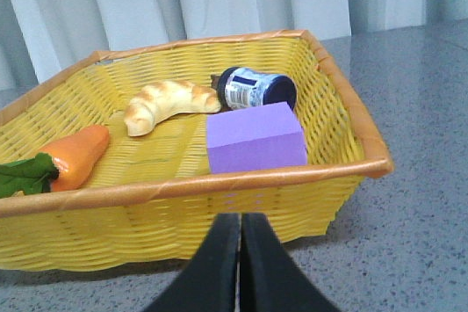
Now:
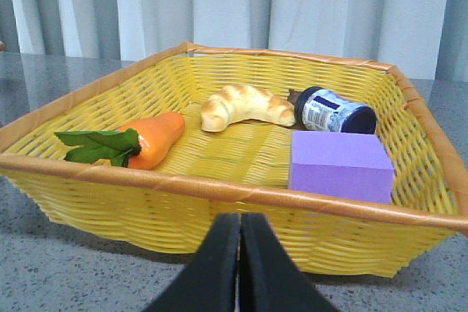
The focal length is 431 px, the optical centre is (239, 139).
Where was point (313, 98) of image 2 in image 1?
[232, 79]
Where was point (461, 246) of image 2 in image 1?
[388, 188]
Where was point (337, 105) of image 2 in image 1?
[255, 81]
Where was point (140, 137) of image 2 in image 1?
[55, 159]
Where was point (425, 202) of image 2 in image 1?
[340, 155]
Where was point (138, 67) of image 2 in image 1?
[45, 87]
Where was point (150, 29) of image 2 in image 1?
[62, 45]
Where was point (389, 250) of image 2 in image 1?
[311, 210]
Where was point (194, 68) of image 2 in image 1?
[111, 75]
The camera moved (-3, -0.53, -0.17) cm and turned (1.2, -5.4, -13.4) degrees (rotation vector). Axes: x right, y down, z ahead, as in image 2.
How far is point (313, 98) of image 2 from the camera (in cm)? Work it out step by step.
In image 1: (232, 79)
Lens distortion: small
Corrected for the turn = (232, 79) rotated by (-1.2, 5.4, 13.4) degrees = (285, 93)
Parallax in x = 285 - 313 = -28 px
Pixels from centre = 285 - 239 = 46 px
Depth = (focal length * move right - pixels from centre * move ahead) / parallax = (431 * (-3) - 46 * (-0.17)) / (-28) = (-1293 - (-7.82)) / (-28) = -1285.18 / (-28) = 45.9 cm
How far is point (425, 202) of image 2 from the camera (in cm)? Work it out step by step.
In image 1: (340, 155)
Lens distortion: small
Corrected for the turn = (340, 155) rotated by (-1.2, 5.4, 13.4) degrees = (376, 193)
Parallax in x = 376 - 425 = -49 px
Pixels from centre = 376 - 239 = 137 px
Depth = (focal length * move right - pixels from centre * move ahead) / parallax = (431 * (-3) - 137 * (-0.17)) / (-49) = (-1293 - (-23.29)) / (-49) = -1269.71 / (-49) = 25.9 cm
